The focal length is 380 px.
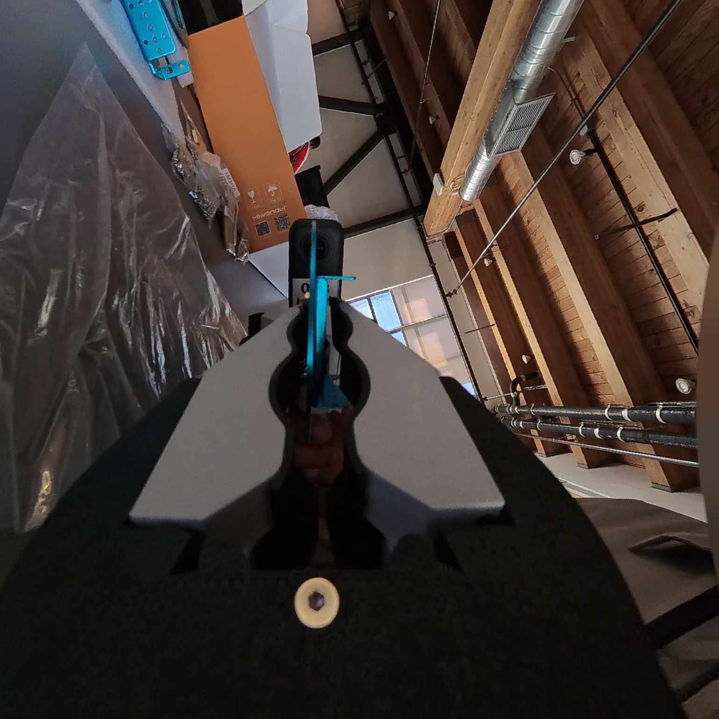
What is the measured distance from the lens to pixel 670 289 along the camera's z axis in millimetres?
3062

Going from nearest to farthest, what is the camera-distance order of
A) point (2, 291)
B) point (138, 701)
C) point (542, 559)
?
point (138, 701)
point (542, 559)
point (2, 291)

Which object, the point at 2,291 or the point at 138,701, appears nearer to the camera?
the point at 138,701

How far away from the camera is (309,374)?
0.406 feet

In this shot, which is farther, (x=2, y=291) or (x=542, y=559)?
(x=2, y=291)

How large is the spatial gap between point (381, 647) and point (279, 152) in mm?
486

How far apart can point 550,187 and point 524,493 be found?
14.807ft

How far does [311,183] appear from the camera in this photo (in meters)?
2.304

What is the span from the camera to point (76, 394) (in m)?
0.113

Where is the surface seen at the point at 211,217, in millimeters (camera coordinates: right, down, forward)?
(-135, -129, 321)

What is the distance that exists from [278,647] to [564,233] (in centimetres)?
438.9

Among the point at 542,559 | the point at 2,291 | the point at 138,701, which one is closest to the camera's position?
the point at 138,701

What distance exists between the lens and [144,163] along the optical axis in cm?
20.2

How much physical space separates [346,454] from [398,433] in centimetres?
1.2

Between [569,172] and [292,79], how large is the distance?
3.918 metres

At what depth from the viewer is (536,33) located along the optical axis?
2.697 m

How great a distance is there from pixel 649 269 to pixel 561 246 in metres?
0.720

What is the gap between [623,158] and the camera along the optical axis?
114.27 inches

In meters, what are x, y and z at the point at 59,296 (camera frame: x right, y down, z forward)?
(-0.101, -0.022, 0.116)

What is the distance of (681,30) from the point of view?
2.488m

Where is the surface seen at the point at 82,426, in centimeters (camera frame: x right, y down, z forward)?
(-8.9, 2.1, 11.3)

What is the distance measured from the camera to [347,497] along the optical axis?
0.933ft
